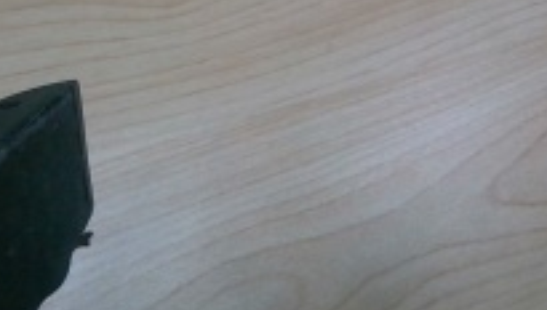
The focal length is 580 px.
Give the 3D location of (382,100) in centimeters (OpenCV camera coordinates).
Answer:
(3.1, -1.5, 16.0)

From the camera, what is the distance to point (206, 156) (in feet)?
0.483

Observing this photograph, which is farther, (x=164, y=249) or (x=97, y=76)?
(x=97, y=76)

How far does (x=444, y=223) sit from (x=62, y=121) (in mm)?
93

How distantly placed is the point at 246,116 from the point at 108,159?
0.036m

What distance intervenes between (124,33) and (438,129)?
0.094 metres

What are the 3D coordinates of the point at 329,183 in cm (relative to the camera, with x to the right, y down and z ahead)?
(1.4, 0.7, 14.5)

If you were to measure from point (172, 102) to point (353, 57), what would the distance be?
0.054m

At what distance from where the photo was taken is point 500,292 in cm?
13.2

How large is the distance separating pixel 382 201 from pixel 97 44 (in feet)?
0.300

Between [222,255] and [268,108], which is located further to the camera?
[268,108]

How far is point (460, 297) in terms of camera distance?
131 mm

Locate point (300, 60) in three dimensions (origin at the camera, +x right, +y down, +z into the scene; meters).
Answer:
(0.008, -0.028, 0.167)

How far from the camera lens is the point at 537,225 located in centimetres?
14.1

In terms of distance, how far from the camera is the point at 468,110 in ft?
0.525

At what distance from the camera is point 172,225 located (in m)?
0.137

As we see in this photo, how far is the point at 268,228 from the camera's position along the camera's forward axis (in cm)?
13.8

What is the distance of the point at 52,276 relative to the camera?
0.277 feet

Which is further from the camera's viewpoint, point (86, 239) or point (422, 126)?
point (422, 126)

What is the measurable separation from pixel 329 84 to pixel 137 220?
0.064 meters

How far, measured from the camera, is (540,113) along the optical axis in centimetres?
16.1
